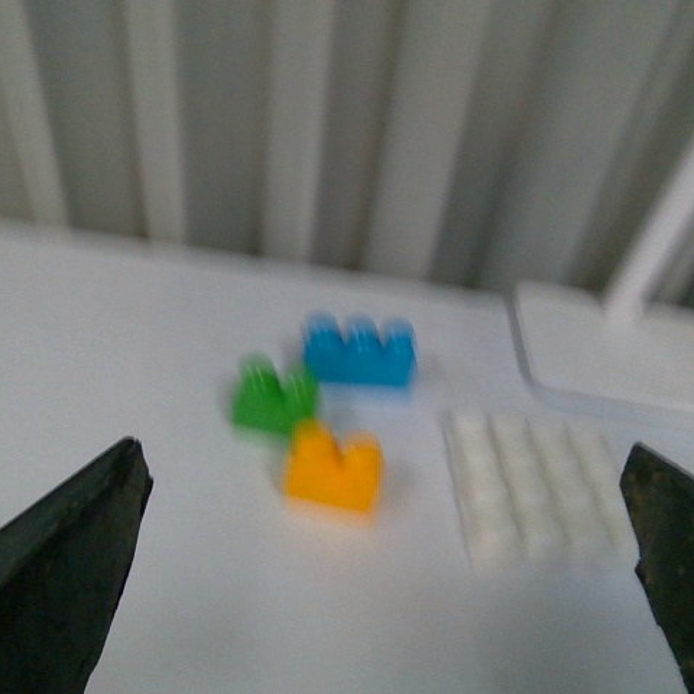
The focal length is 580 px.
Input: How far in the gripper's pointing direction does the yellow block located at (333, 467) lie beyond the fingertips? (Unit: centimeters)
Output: 21.3 centimeters or so.
